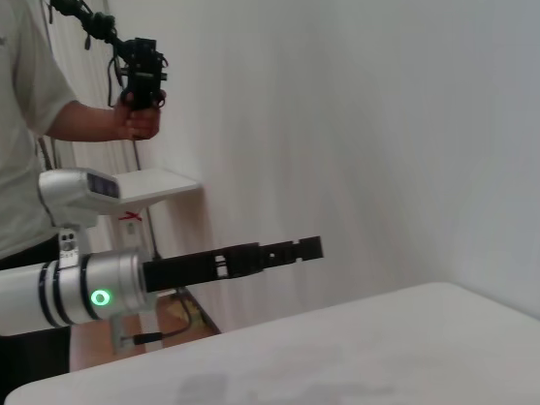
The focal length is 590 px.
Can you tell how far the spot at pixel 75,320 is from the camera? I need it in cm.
52.6 cm

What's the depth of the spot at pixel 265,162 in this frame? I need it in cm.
140.3 cm

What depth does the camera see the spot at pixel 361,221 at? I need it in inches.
40.8 in

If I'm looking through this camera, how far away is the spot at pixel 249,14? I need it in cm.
132.3 cm

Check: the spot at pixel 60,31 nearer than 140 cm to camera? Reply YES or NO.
NO

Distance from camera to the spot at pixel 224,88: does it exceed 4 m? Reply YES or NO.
NO

